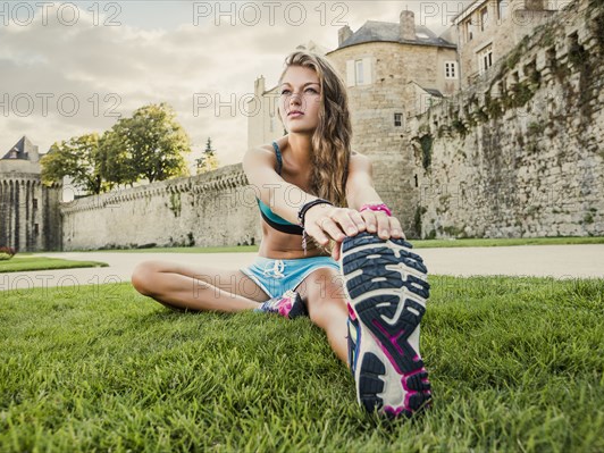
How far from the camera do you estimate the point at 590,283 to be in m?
2.72

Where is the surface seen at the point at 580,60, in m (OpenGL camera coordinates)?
(7.34, 4.37, -10.96)

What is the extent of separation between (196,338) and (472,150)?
55.4 ft

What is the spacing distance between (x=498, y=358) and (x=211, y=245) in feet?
91.1

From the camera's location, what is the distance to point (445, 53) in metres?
26.3

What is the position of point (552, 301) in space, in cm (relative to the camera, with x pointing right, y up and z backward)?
(146, -44, -243)

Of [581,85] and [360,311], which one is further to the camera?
[581,85]

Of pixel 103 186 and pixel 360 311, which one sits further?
pixel 103 186

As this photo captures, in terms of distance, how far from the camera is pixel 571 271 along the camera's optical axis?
13.5 ft

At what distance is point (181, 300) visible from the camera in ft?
8.99

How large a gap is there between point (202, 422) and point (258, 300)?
1.73 meters

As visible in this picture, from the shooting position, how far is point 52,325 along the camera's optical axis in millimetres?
2577

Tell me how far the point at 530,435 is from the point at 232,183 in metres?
26.3

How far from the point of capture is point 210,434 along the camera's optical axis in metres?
1.10

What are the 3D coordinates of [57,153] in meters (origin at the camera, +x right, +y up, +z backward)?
(-23.94, 7.11, -41.01)

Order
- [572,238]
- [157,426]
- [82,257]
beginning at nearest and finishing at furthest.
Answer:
[157,426]
[572,238]
[82,257]

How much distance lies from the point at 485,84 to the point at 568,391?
53.9 ft

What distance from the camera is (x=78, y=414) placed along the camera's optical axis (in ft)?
3.95

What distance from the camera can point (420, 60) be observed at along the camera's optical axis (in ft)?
82.2

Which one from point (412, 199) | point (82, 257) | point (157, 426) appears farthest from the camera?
point (412, 199)

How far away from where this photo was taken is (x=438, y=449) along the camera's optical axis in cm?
96

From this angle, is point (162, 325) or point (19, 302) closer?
point (162, 325)

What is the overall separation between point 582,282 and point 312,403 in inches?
95.9
